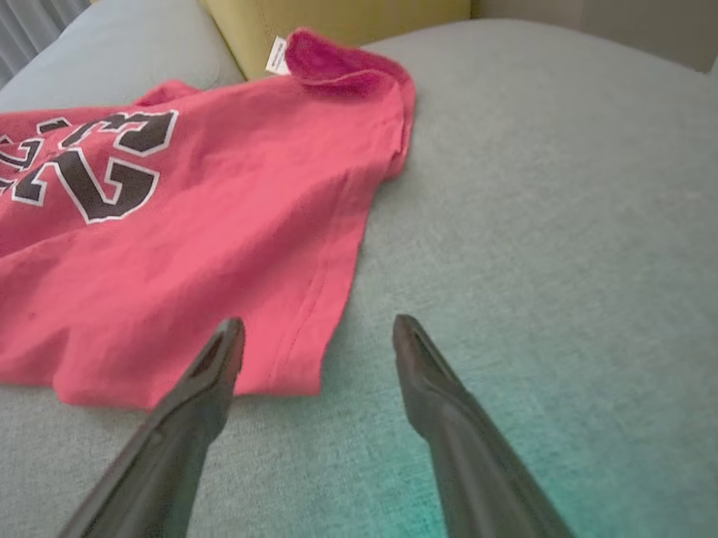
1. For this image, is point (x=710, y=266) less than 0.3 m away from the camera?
Yes
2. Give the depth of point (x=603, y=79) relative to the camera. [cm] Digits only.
25.1
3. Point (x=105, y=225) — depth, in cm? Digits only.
19.5
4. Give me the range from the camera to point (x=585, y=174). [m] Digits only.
0.187
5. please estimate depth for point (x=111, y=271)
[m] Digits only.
0.167
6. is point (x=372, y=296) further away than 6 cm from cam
Yes
